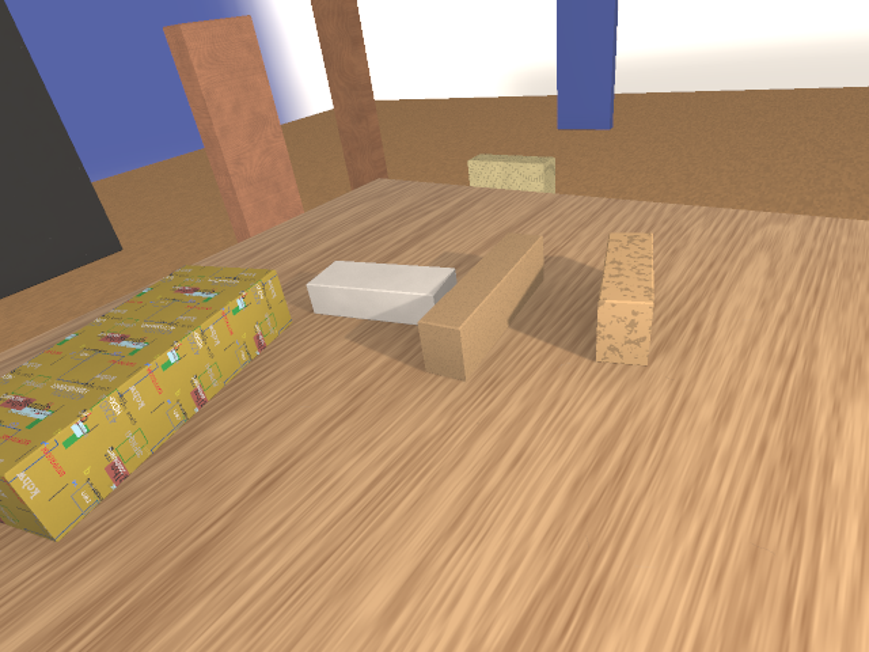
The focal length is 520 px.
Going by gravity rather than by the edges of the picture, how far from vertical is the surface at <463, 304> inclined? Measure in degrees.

90°

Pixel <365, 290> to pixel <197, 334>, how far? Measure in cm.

10.4 centimetres

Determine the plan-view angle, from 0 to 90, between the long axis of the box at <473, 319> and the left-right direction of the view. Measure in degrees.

60°

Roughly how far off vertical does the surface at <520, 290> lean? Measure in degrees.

0°

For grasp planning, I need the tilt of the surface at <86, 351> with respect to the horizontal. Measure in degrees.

0°

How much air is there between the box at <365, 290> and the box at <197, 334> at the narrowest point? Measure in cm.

1.7 centimetres

